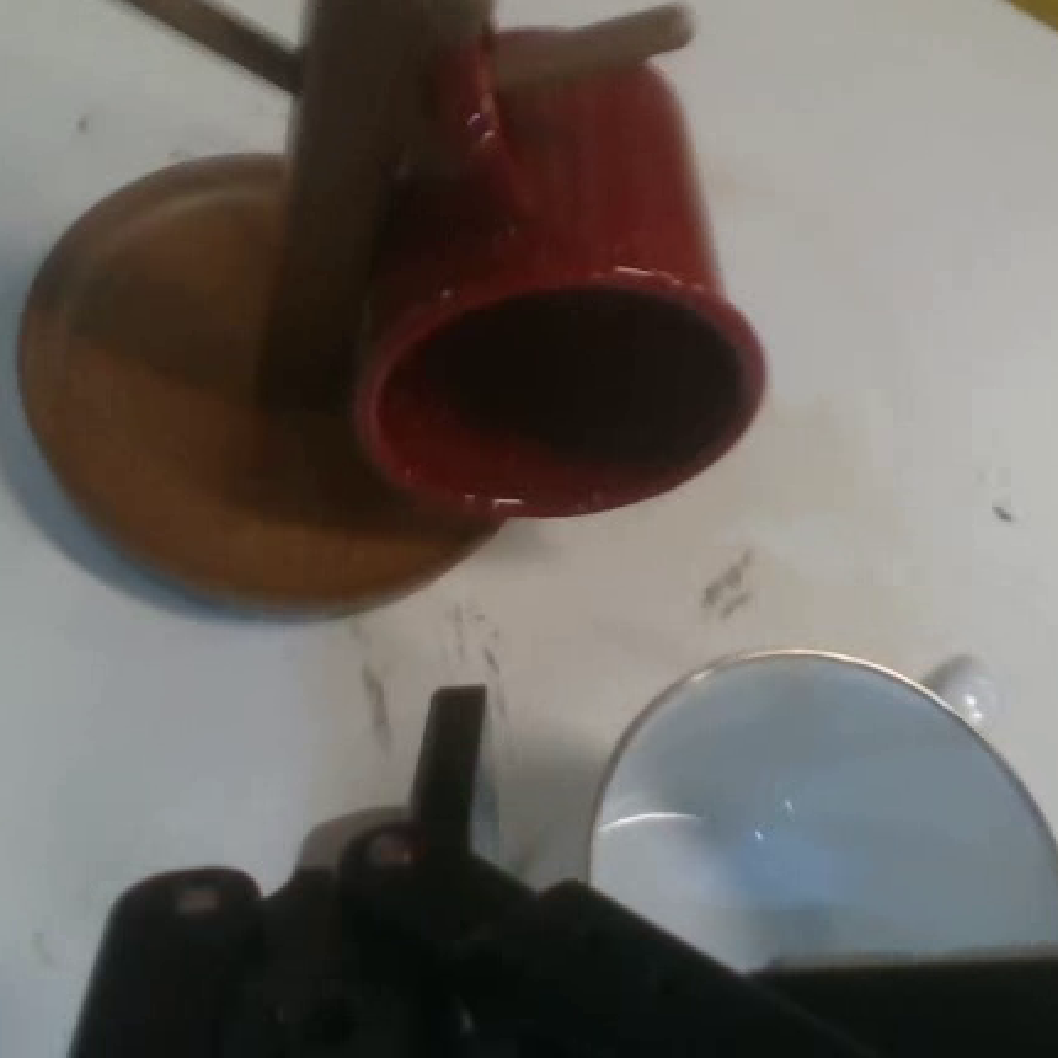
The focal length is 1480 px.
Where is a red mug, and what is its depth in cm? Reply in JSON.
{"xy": [564, 362], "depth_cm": 40.1}
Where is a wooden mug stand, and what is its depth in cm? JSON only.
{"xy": [198, 306], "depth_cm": 42.0}
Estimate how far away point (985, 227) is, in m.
0.536
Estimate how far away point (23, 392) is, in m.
0.391
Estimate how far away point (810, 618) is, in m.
0.438
